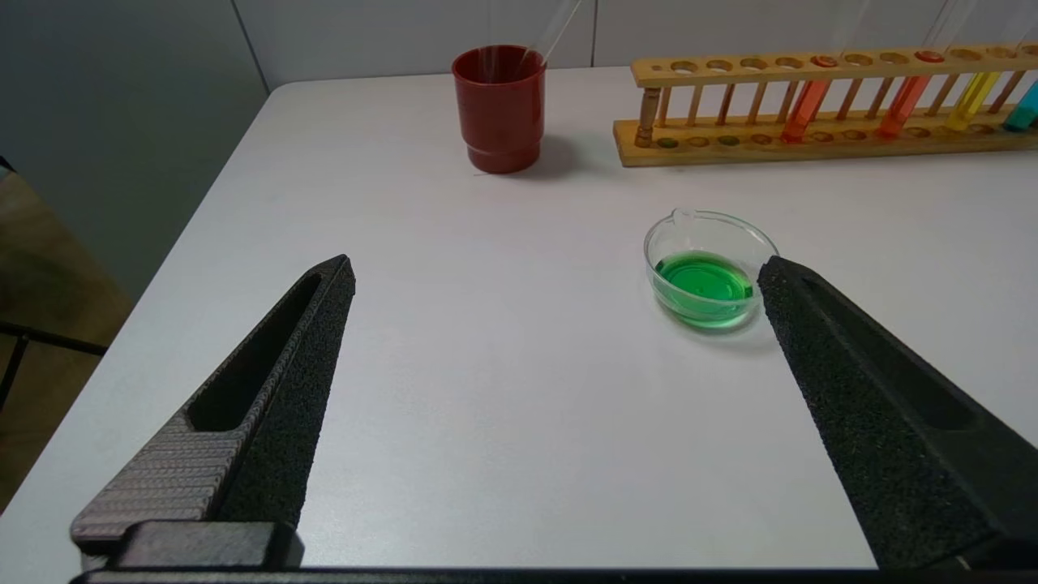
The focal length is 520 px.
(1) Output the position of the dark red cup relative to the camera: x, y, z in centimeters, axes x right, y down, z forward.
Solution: (-0.9, -15.6, 43.0)
